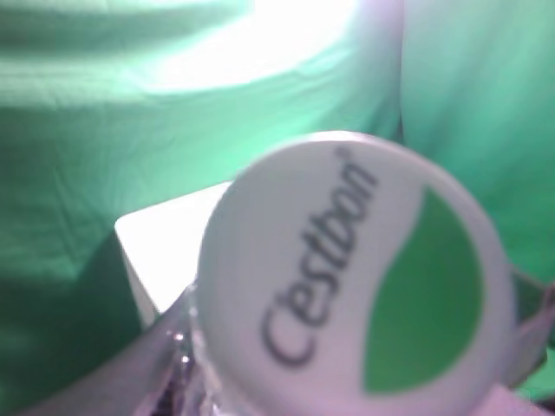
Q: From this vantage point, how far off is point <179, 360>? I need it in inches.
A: The depth is 3.0 in.
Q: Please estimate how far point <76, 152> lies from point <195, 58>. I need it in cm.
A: roughly 20.6 cm
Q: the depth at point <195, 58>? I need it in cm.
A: Around 60.7 cm.
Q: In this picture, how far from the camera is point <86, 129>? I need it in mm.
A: 543 mm, roughly.
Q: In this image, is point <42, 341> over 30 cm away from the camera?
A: yes
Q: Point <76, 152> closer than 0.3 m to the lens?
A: no
